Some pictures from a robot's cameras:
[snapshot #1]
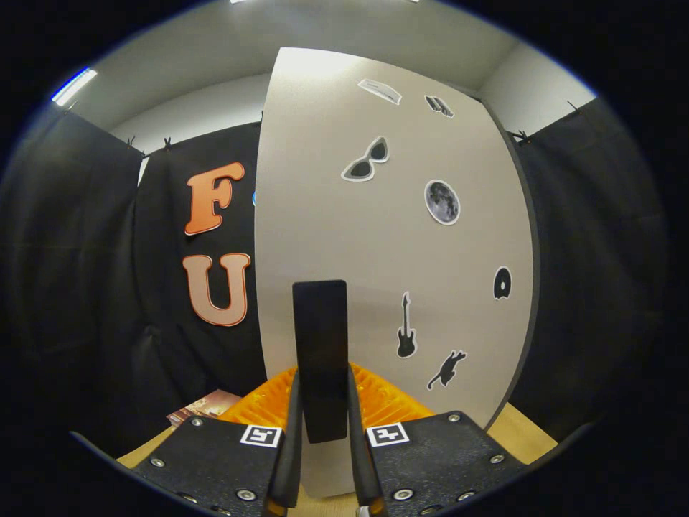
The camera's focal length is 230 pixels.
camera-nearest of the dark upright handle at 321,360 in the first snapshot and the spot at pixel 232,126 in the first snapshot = The dark upright handle at 321,360 in the first snapshot.
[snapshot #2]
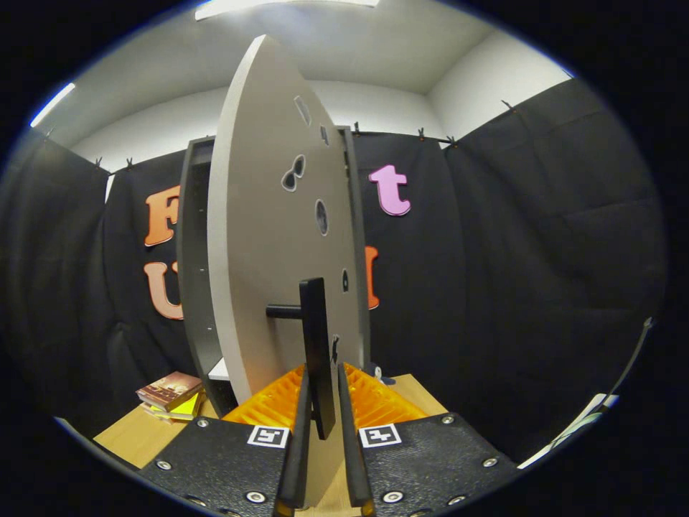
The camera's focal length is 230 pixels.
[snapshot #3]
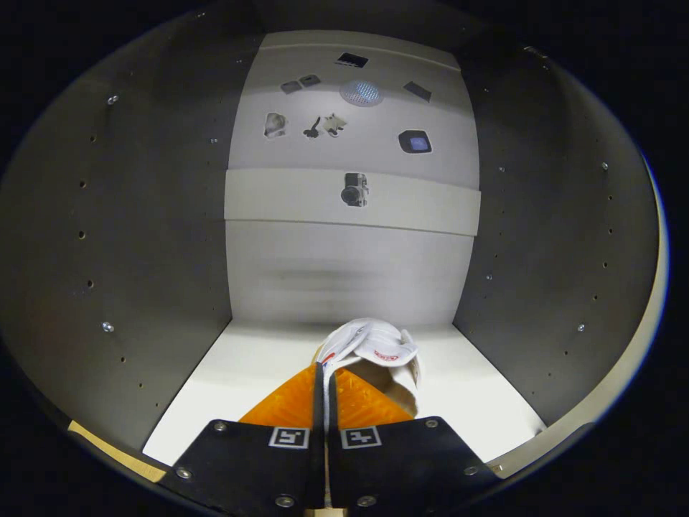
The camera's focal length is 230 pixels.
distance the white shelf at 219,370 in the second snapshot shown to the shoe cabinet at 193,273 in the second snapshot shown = 10.4 inches.
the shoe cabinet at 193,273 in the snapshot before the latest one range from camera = 17.3 inches.
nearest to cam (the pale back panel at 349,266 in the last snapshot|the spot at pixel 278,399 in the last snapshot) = The spot at pixel 278,399 in the last snapshot.
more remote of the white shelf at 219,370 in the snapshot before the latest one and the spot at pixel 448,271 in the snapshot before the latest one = The spot at pixel 448,271 in the snapshot before the latest one.
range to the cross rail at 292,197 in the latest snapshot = 10.4 inches.
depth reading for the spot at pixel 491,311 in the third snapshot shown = 9.7 inches.
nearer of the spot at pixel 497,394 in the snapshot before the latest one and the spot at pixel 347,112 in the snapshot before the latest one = The spot at pixel 497,394 in the snapshot before the latest one.
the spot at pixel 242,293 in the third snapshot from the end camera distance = 29.4 inches.
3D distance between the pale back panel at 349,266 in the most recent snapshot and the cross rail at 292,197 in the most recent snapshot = 4.7 inches.
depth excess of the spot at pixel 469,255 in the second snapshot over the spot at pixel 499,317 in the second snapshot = 6.7 inches.
